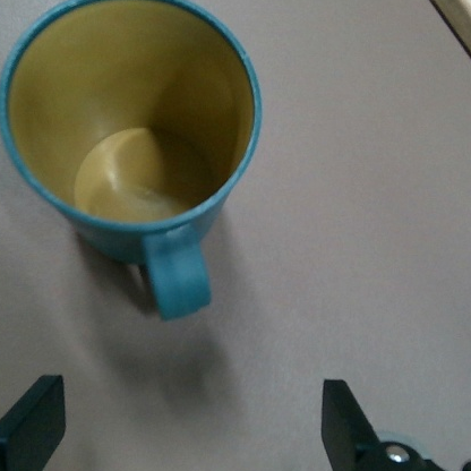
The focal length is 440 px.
Q1. Would the cup have a smaller row number than the handle in an image array where row 0 is the top?
A1. Yes.

Q2. If the cup were dragged vertically to the bottom of the photo, would the bottom-left quarter contain it?
A2. Yes.

Q3. If pixel size alone were used to judge real size, would that method underestimate or overestimate the cup relative to the handle?
A3. Underestimate.

Q4. Would a person facing the camera need to reach to their right to get the cup?
A4. Yes.

Q5. Were both items moved onto the same ray from the camera without changing their distances, which would be the occluded one, the handle or the cup?
A5. The cup.

